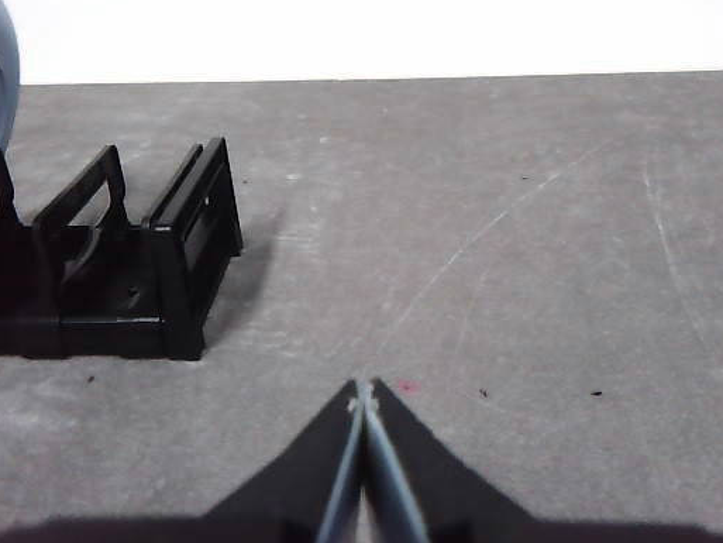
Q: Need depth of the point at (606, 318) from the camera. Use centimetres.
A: It's about 34.8 cm away.
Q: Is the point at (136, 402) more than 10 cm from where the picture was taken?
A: Yes
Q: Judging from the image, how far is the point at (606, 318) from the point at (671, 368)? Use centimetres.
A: approx 4.5 cm
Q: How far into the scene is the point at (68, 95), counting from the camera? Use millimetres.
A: Roughly 730 mm from the viewpoint.
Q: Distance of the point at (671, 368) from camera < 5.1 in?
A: No
